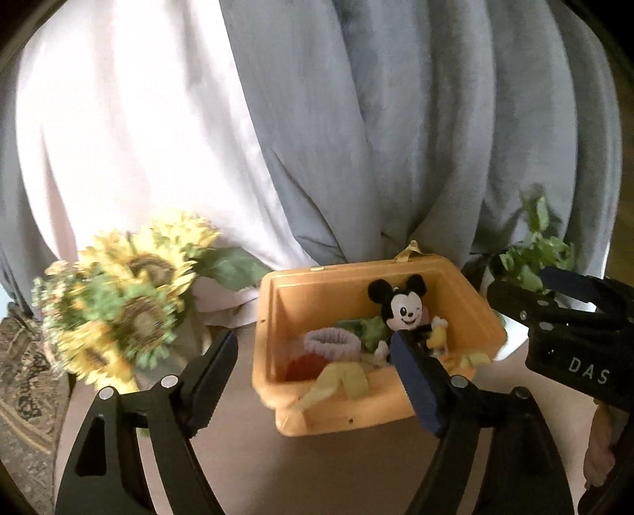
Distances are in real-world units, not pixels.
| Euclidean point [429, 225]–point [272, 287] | 0.248 m |
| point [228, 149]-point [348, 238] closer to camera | point [228, 149] |
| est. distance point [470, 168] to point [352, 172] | 0.159 m |
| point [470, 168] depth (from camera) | 0.248 m |
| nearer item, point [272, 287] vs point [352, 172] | point [352, 172] |
